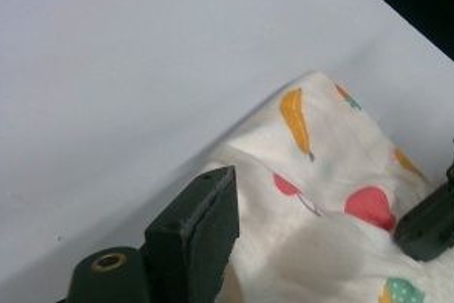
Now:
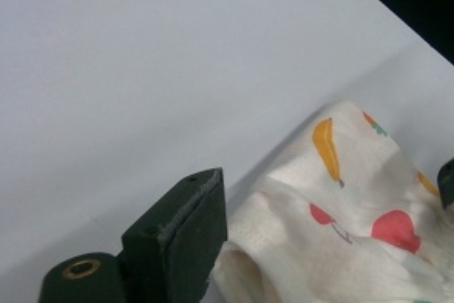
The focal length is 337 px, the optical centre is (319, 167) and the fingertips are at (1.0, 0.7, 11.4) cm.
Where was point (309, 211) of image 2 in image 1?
[273, 181]
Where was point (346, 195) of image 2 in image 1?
[316, 168]
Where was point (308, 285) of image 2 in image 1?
[269, 261]
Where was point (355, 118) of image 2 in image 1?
[327, 90]
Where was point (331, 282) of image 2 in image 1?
[296, 258]
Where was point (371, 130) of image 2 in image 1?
[344, 103]
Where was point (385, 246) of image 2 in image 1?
[358, 222]
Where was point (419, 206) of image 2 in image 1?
[395, 183]
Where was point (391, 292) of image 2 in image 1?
[363, 269]
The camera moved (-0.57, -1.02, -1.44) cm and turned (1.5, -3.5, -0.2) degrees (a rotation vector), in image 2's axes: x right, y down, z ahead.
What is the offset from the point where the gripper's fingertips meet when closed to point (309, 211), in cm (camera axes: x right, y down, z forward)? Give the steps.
Same point in image 1: (273, 181)
Lens distortion: small
Without the rotation = (273, 181) rotated by (-1.5, 3.5, 0.2) degrees = (294, 190)
Disparity in y = 190 - 211 = -21 px
Pixels from centre = 190 - 167 = 23 px
Depth = (focal length × move down - pixels from centre × move ahead) / disparity = (337 × (-1.02) - 23 × (-1.44)) / (-21) = (-343.74 - (-33.12)) / (-21) = -310.62 / (-21) = 14.8 cm
Right of the camera = (x - centre x) × depth / focal length = (309 - 319) × 14.8 / 337 = -0.4 cm
Down from the camera = (y - centre y) × depth / focal length = (211 - 167) × 14.8 / 337 = 1.9 cm
Offset = (right, down, depth) - fingertips = (-0.4, 1.9, 14.8) - (1.0, 0.7, 11.4) = (-1.4, 1.2, 3.4) cm
Between the fingers? no
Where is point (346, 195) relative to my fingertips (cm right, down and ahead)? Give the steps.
Same point in image 1: (316, 168)
Lens distortion: small
Without the rotation = (316, 168) rotated by (-1.5, 3.5, 0.2) degrees = (337, 177)
Disparity in y = 177 - 195 = -18 px
Pixels from centre = 177 - 167 = 10 px
Depth = (focal length × move down - pixels from centre × move ahead) / disparity = (337 × (-1.02) - 10 × (-1.44)) / (-18) = (-343.74 - (-14.4)) / (-18) = -329.34 / (-18) = 18.3 cm
Right of the camera = (x - centre x) × depth / focal length = (346 - 319) × 18.3 / 337 = 1.5 cm
Down from the camera = (y - centre y) × depth / focal length = (195 - 167) × 18.3 / 337 = 1.5 cm
Offset = (right, down, depth) - fingertips = (1.5, 1.5, 18.3) - (1.0, 0.7, 11.4) = (0.5, 0.8, 6.9) cm
Between the fingers? no
